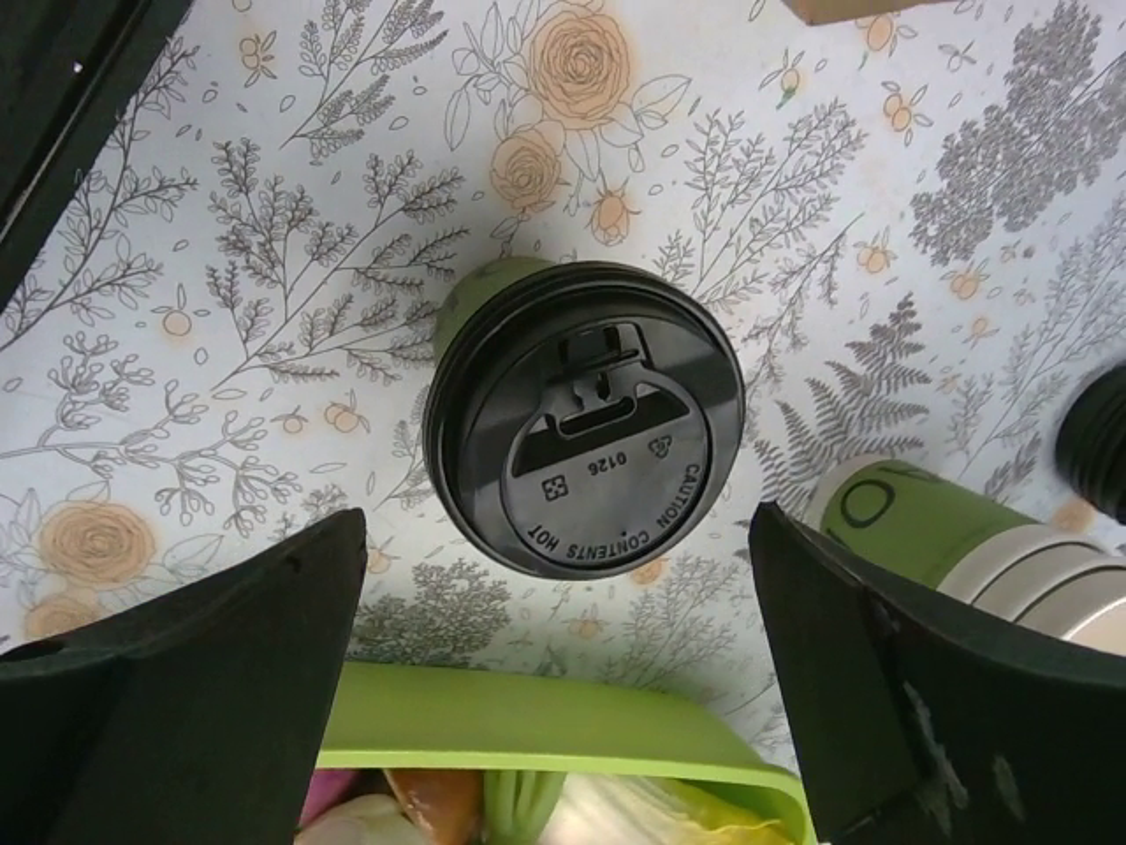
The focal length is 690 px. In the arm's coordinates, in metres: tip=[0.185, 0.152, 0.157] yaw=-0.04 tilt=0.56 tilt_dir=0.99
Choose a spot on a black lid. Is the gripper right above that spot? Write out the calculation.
Black lid: at (584, 409)
Spot straight below the gripper: (522, 461)
Error right in the picture ≈ 0.017 m
Error up in the picture ≈ 0.013 m
Picture right, in the arm's axes = (cos(yaw), sin(yaw)) = (cos(-0.04), sin(-0.04)) = (0.999, -0.040)
Picture up, in the arm's axes = (-sin(yaw), cos(yaw)) = (0.040, 0.999)
Move = error right × picture right + error up × picture up = 0.017 × (0.999, -0.040) + 0.013 × (0.040, 0.999) = (0.018, 0.012) m
New position = tip + move = (0.185, 0.152) + (0.018, 0.012) = (0.203, 0.164) m
Length of the move = √(0.018² + 0.012²) = 0.022 m
Lined up (within 0.02 m)? 0.022 ≥ 0.02, so no
